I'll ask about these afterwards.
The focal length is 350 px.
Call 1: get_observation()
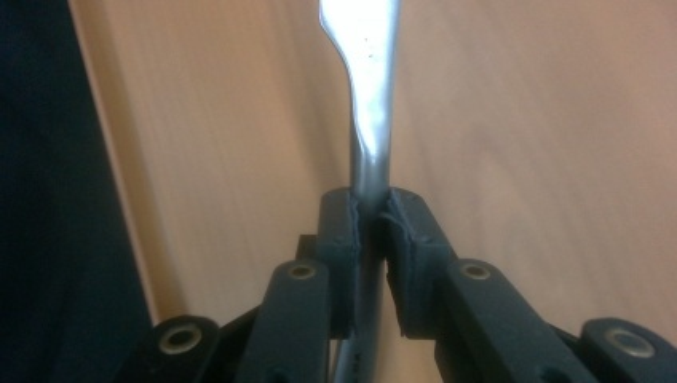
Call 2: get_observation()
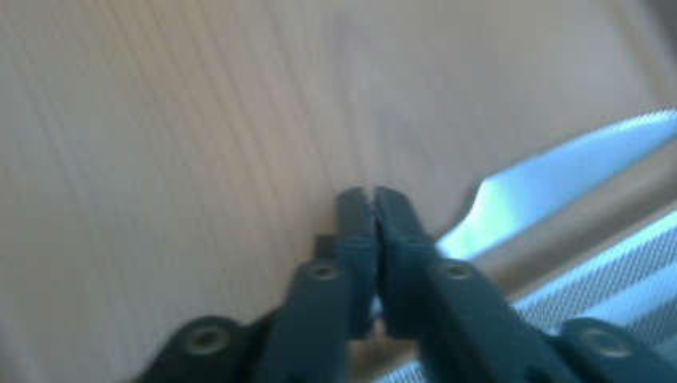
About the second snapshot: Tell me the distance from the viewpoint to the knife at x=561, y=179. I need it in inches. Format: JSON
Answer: {"value_in": 5.1}
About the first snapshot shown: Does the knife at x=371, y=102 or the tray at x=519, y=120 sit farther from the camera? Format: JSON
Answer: {"value": "tray"}
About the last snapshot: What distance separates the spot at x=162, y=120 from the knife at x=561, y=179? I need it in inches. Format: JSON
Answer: {"value_in": 5.9}
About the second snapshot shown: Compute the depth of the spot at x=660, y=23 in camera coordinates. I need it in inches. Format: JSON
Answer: {"value_in": 5.9}
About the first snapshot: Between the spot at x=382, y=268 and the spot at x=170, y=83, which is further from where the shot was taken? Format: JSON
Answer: {"value": "spot at x=170, y=83"}
